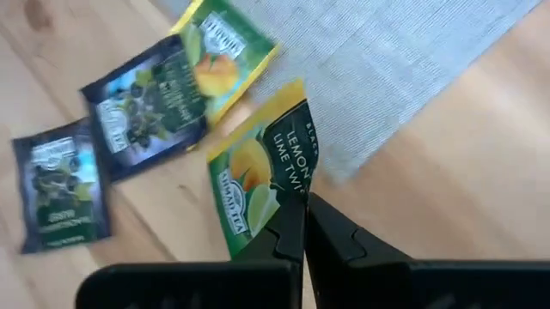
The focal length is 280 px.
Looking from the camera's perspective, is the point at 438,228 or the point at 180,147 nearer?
the point at 438,228

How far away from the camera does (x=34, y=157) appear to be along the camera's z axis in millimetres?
176

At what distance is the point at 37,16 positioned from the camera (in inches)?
7.52

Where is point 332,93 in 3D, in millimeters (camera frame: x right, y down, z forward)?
(27, -32, 144)

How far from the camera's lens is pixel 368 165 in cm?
13.8

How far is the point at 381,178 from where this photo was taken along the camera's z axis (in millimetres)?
136

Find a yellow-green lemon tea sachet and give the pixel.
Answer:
(253, 185)

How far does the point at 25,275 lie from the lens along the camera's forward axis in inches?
6.83

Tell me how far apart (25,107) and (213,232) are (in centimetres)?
15.9

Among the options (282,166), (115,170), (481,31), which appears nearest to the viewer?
(282,166)

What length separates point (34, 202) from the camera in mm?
172

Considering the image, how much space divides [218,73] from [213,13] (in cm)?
3.8

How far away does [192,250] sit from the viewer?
0.152m

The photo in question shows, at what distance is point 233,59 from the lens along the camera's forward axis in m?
0.156

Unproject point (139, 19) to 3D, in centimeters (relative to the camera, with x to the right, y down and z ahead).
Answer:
(-8.8, -8.5, 17.3)

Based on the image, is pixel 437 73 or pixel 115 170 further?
pixel 115 170

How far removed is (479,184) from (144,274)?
0.143 m

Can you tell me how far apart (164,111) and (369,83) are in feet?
0.368
